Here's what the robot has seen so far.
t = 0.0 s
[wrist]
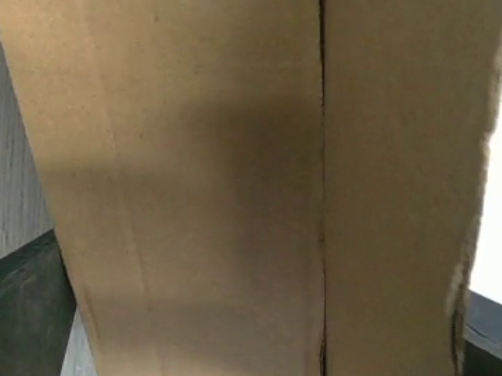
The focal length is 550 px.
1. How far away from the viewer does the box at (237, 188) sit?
90 mm
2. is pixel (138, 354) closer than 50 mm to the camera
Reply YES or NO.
NO
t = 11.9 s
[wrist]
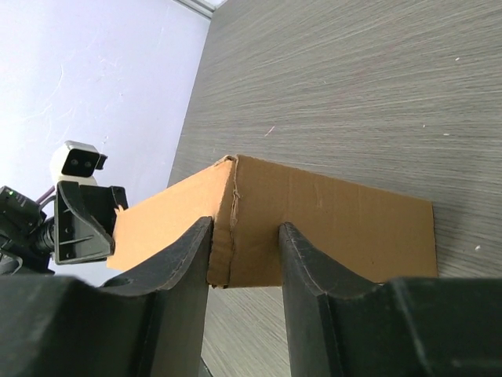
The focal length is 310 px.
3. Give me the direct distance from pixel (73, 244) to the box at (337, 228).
321 mm
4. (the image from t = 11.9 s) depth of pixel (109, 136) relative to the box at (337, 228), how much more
624 mm
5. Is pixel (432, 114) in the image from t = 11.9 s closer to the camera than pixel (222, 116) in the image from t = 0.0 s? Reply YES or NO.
NO
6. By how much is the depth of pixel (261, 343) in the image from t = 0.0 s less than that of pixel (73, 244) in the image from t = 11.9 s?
252 mm
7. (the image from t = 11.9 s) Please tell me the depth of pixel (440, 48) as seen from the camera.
264 mm
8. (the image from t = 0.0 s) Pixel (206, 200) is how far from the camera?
92 mm
